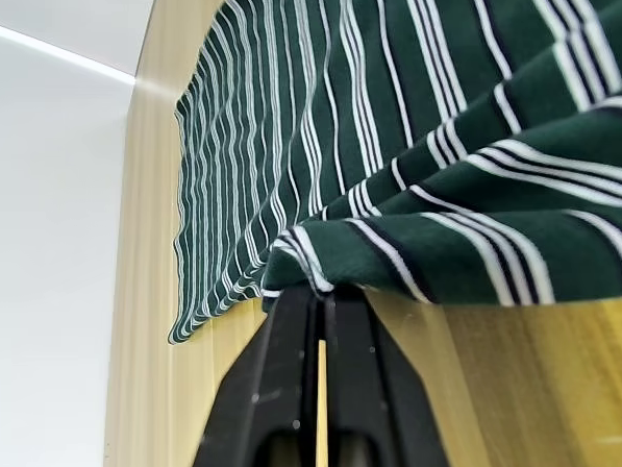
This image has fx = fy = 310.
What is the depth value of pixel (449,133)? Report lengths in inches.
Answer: 3.7 in or so.
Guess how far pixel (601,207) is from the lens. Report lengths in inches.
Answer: I'd estimate 2.6 in.
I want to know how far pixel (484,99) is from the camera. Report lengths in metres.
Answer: It's roughly 0.088 m from the lens.
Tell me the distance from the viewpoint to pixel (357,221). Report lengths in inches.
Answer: Close to 3.7 in.
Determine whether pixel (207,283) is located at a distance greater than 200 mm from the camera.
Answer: Yes
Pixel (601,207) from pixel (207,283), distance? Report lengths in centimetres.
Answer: I get 26.3 cm.
